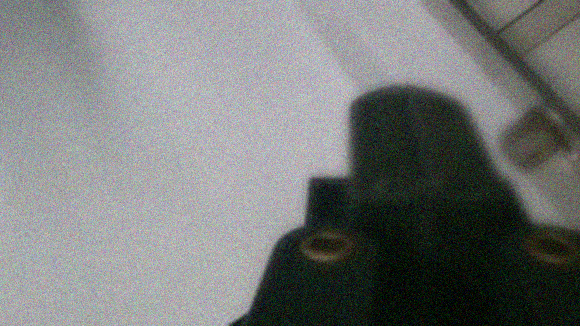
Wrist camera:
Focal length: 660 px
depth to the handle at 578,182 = 5 inches.
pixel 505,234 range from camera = 3 inches.
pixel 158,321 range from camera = 8 inches.
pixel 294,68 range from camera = 8 inches.
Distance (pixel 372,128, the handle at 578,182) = 2 inches.
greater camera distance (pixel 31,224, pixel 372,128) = Pixel 31,224.
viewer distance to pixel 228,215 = 8 inches.
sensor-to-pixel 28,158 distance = 9 inches.
